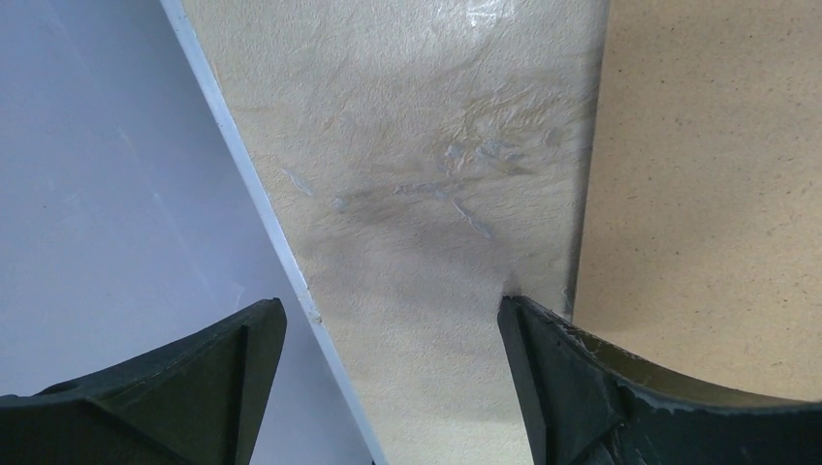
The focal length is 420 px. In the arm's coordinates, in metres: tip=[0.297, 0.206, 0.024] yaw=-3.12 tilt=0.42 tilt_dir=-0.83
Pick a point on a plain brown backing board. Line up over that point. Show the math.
Plain brown backing board: pixel (700, 288)
Where the gripper would land: (405, 287)
Error right in the picture ≈ 0.095 m
Error up in the picture ≈ 0.018 m
Picture right, in the arm's axes = (cos(yaw), sin(yaw)) = (cos(-3.12), sin(-3.12)) = (-1.000, -0.022)
Picture up, in the arm's axes = (-sin(yaw), cos(yaw)) = (0.022, -1.000)
Move = error right × picture right + error up × picture up = 0.095 × (-1.000, -0.022) + 0.018 × (0.022, -1.000) = (-0.095, -0.020) m
New position = tip + move = (0.297, 0.206) + (-0.095, -0.020) = (0.202, 0.186) m
Length of the move = √((-0.095)² + (-0.020)²) = 0.097 m
Lined up to begin with (within 0.02 m)? 0.097 ≥ 0.02, so no
